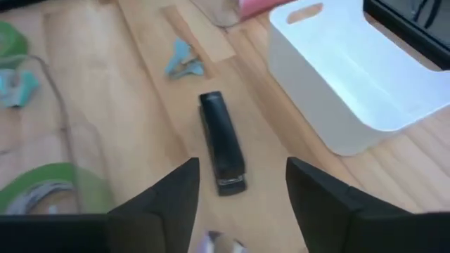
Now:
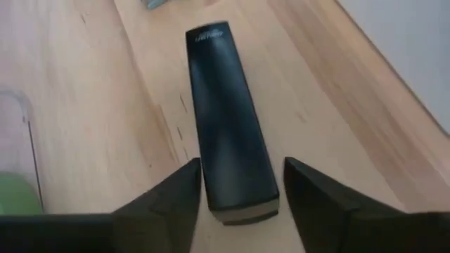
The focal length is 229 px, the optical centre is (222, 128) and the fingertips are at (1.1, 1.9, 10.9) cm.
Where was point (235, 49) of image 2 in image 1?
[224, 104]
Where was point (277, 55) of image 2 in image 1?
[246, 108]
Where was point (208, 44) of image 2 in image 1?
[211, 102]
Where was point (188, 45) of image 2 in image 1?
[202, 102]
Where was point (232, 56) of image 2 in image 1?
[223, 108]
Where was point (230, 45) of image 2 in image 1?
[221, 103]
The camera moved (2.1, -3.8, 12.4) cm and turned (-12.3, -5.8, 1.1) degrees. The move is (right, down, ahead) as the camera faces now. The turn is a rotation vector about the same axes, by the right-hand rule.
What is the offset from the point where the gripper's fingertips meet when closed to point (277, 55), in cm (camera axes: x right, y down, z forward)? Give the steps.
In image 1: (246, 108)
Lens distortion: small
With the camera's turn undone = (246, 108) rotated by (12.3, 5.8, -1.1) degrees = (271, 55)
Parallax in x = 271 - 277 = -6 px, too small to triangulate
Depth by eye ≈ 16.7 cm
Right of the camera = (x - centre x) × depth / focal length = (277 - 222) × 16.7 / 229 = 4.0 cm
Down from the camera = (y - centre y) × depth / focal length = (55 - 128) × 16.7 / 229 = -5.3 cm
Offset = (right, down, depth) - fingertips = (4.0, -5.3, 16.7) - (1.1, 1.9, 10.9) = (2.9, -7.2, 5.8) cm
If I closed now, would that point be between the fingertips? no
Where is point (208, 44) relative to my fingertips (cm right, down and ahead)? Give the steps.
In image 1: (211, 102)
Lens distortion: small
With the camera's turn undone = (211, 102) rotated by (12.3, 5.8, -1.1) degrees = (233, 50)
Parallax in x = 233 - 208 = 25 px
Pixels from centre = 233 - 222 = 11 px
Depth = (focal length × move right - pixels from centre × move ahead) / parallax = (229 × 2.1 - 11 × 12.4) / 25 = (480.9 - 136.4) / 25 = 344.5 / 25 = 13.8 cm
Right of the camera = (x - centre x) × depth / focal length = (208 - 222) × 13.8 / 229 = -0.8 cm
Down from the camera = (y - centre y) × depth / focal length = (44 - 128) × 13.8 / 229 = -5.1 cm
Offset = (right, down, depth) - fingertips = (-0.8, -5.1, 13.8) - (1.1, 1.9, 10.9) = (-1.9, -7.0, 2.9) cm
If I closed now, would that point be between the fingertips? no
